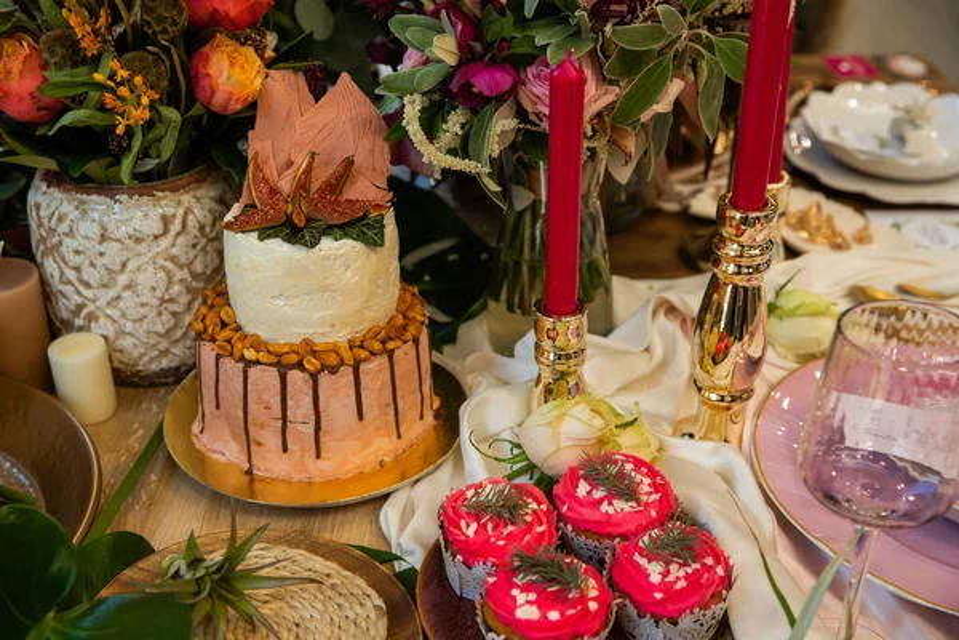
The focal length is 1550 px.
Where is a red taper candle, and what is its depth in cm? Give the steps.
Location: (563, 186)
Endpoints: (560, 314), (569, 52)
Apparent span = sqrt((569 - 560)^2 + (314 - 52)^2) = 262 px
Actual span ≈ 17.8 cm
Distance from the camera = focal length * actual span / apparent span = 1550 * 17.8 / 262 = 105.3 cm
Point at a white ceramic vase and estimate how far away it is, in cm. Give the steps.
Location: (131, 263)
Endpoints: (109, 188), (165, 383)
Apparent span = sqrt((165 - 109)^2 + (383 - 188)^2) = 203 px
Actual span ≈ 16.6 cm
Distance from the camera = focal length * actual span / apparent span = 1550 * 16.6 / 203 = 126.7 cm
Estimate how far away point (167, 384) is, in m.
1.345
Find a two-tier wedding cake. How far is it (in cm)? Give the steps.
Location: (312, 301)
Endpoints: (302, 77), (309, 480)
Apparent span = sqrt((309 - 302)^2 + (480 - 77)^2) = 403 px
Actual span ≈ 30.4 cm
Distance from the camera = focal length * actual span / apparent span = 1550 * 30.4 / 403 = 116.9 cm
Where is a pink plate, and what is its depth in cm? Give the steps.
Location: (827, 530)
Endpoints: (756, 415), (958, 613)
Apparent span = sqrt((958 - 756)^2 + (613 - 415)^2) = 283 px
Actual span ≈ 20.1 cm
Distance from the camera = focal length * actual span / apparent span = 1550 * 20.1 / 283 = 110.1 cm
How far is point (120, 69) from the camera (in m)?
1.143
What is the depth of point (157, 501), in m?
1.208
